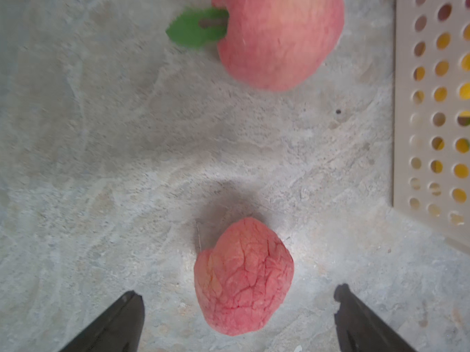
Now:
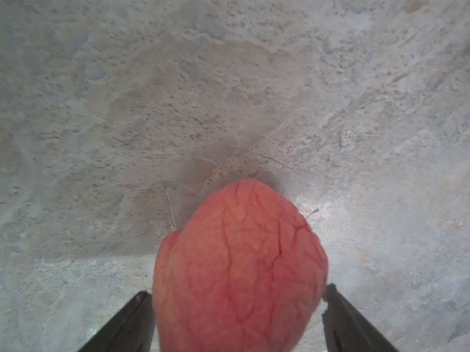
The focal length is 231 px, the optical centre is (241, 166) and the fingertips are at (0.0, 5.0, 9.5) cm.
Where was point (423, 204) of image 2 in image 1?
[353, 233]
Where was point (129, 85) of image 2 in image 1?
[183, 164]
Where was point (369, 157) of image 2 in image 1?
[317, 204]
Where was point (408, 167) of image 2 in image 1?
[342, 210]
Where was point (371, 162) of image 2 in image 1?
[319, 207]
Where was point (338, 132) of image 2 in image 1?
[299, 189]
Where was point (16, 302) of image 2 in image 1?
[86, 304]
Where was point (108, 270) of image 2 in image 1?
[153, 279]
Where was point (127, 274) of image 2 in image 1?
[165, 282]
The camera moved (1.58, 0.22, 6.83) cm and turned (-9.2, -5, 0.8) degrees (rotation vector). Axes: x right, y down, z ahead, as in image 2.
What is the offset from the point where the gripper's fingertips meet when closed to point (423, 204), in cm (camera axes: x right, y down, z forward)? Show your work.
Match in image 1: (353, 233)
Lens distortion: small
Corrected for the turn = (353, 233) rotated by (9.2, 5, -0.8) degrees = (376, 195)
Disparity in x = 376 − 423 = -47 px
Pixels from centre = 376 − 241 = 135 px
Depth = (focal length × move right − pixels from centre × move ahead) / disparity = (231 × 1.58 − 135 × 6.83) / (-47) = (364.98 − 922.05) / (-47) = -557.07 / (-47) = 11.9 cm
Right of the camera ≈ 9.4 cm
Down from the camera ≈ 1.8 cm
From the fingertips = (right, down, depth) − fingertips = (9.4, 1.8, 11.9) − (0.0, 5.0, 9.5) = (9.4, -3.2, 2.4) cm
If I closed now, would that point be between the fingertips? no
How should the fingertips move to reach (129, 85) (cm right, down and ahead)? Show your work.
Match in image 1: (183, 164)
Lens distortion: small
Corrected for the turn = (183, 164) rotated by (9.2, 5, -0.8) degrees = (203, 128)
Disparity in x = 203 − 129 = 74 px
Pixels from centre = 203 − 241 = -38 px
Depth = (focal length × move right − pixels from centre × move ahead) / disparity = (231 × 1.58 − (-38) × 6.83) / 74 = (364.98 − (-259.54)) / 74 = 624.52 / 74 = 8.4 cm
Right of the camera ≈ -4.1 cm
Down from the camera ≈ -2.8 cm
From the fingertips = (right, down, depth) − fingertips = (-4.1, -2.8, 8.4) − (0.0, 5.0, 9.5) = (-4.1, -7.8, -1.1) cm
If I closed now, would that point be between the fingertips? no
